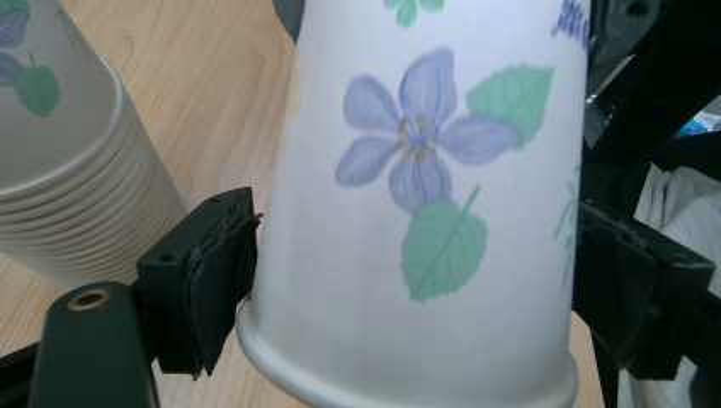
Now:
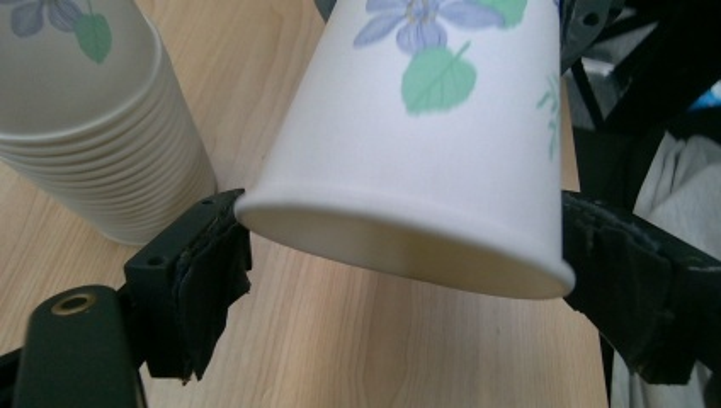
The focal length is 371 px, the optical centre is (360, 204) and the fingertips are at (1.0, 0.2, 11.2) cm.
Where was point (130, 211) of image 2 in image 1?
[91, 266]
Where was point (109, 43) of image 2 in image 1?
[57, 95]
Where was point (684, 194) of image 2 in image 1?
[676, 228]
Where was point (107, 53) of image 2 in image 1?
[55, 106]
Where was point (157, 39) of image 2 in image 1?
[118, 87]
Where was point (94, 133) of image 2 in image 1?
[43, 189]
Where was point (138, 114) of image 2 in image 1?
[95, 165]
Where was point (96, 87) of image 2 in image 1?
[41, 141]
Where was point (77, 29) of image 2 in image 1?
[16, 83]
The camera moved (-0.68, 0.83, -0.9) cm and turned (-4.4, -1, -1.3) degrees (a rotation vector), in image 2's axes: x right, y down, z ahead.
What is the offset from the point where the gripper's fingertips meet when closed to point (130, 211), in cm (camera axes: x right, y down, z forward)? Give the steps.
In image 1: (91, 266)
Lens distortion: small
With the camera's turn undone = (91, 266) rotated by (4.4, 1, 1.3) degrees = (102, 231)
Shift in x = 102 - 130 = -28 px
Pixels from centre = 102 - 360 = -258 px
Depth = (focal length * move right - pixels from centre * move ahead) / shift = (371 * (-0.68) - (-258) * (-0.9)) / (-28) = (-252.28 - 232.2) / (-28) = -484.48 / (-28) = 17.3 cm
Right of the camera ~ -10.9 cm
Down from the camera ~ 0.3 cm
From the fingertips = (right, down, depth) - fingertips = (-10.9, 0.3, 17.3) - (1.0, 0.2, 11.2) = (-11.9, 0.1, 6.1) cm
Between the fingers? no
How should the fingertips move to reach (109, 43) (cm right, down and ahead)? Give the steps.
In image 1: (57, 95)
Lens distortion: small
With the camera's turn undone = (57, 95) rotated by (4.4, 1, 1.3) degrees = (63, 58)
Shift in x = 63 - 109 = -46 px
Pixels from centre = 63 - 360 = -297 px
Depth = (focal length * move right - pixels from centre * move ahead) / shift = (371 * (-0.68) - (-297) * (-0.9)) / (-46) = (-252.28 - 267.3) / (-46) = -519.58 / (-46) = 11.3 cm
Right of the camera = (x - centre x) * depth / focal length = (109 - 360) * 11.3 / 371 = -7.6 cm
Down from the camera = (y - centre y) * depth / focal length = (43 - 204) * 11.3 / 371 = -4.9 cm
From the fingertips = (right, down, depth) - fingertips = (-7.6, -4.9, 11.3) - (1.0, 0.2, 11.2) = (-8.6, -5.1, 0.1) cm
Between the fingers? no
